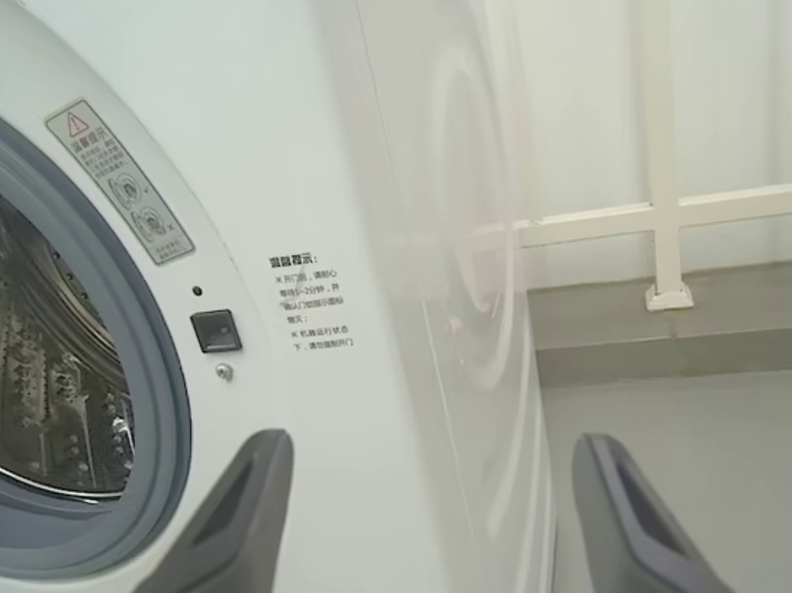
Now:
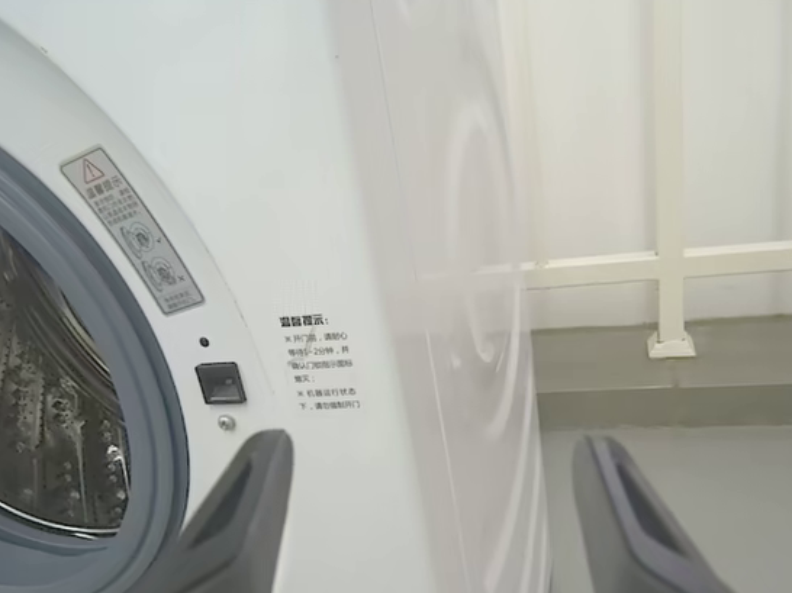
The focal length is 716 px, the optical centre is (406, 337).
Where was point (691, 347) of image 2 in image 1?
[689, 297]
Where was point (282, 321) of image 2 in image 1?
[272, 262]
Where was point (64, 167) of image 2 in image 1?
[49, 122]
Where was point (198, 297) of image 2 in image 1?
[188, 246]
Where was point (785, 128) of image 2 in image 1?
[776, 72]
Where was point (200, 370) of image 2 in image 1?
[195, 319]
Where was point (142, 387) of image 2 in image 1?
[140, 341]
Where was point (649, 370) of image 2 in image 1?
[647, 322]
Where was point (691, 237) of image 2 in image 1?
[685, 187]
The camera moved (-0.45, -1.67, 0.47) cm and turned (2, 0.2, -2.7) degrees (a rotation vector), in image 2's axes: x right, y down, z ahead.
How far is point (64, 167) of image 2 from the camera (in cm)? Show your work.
In image 1: (49, 122)
Lens distortion: small
With the camera's turn undone = (49, 122) rotated by (-2, -0.2, 2.7) degrees = (59, 132)
Disparity in y = 132 − 167 = -35 px
Pixels from centre = 132 − 337 = -205 px
Depth = (focal length × move down − pixels from centre × move ahead) / disparity = (716 × (-1.67) − (-205) × 0.47) / (-35) = (-1195.72 − (-96.35)) / (-35) = -1099.37 / (-35) = 31.4 cm
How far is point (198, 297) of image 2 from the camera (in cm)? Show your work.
In image 1: (188, 246)
Lens distortion: small
With the camera's turn undone = (188, 246) rotated by (-2, -0.2, 2.7) degrees = (190, 261)
Disparity in y = 261 − 297 = -36 px
Pixels from centre = 261 − 337 = -76 px
Depth = (focal length × move down − pixels from centre × move ahead) / disparity = (716 × (-1.67) − (-76) × 0.47) / (-36) = (-1195.72 − (-35.72)) / (-36) = -1160 / (-36) = 32.2 cm
